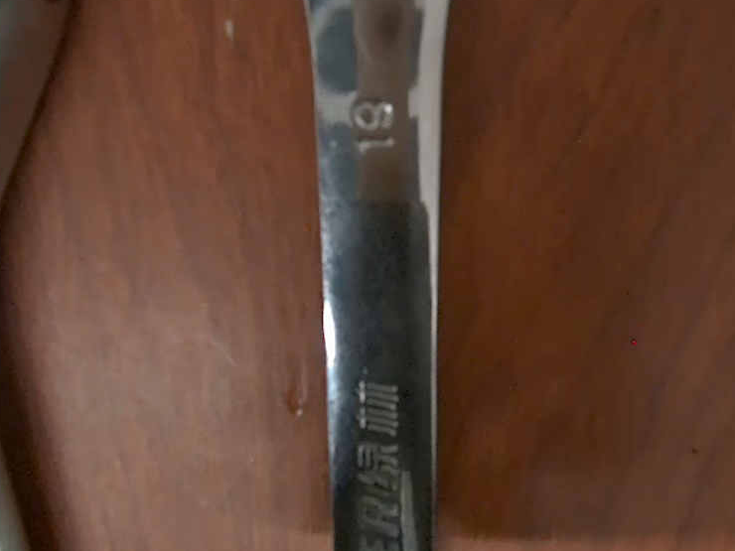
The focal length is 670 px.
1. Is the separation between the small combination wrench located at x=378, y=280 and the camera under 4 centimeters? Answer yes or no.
no
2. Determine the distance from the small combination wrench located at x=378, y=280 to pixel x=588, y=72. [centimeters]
3.5 centimeters or so.
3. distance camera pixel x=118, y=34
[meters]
It's 0.082 meters away.
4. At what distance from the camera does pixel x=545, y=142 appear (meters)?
Roughly 0.083 meters.
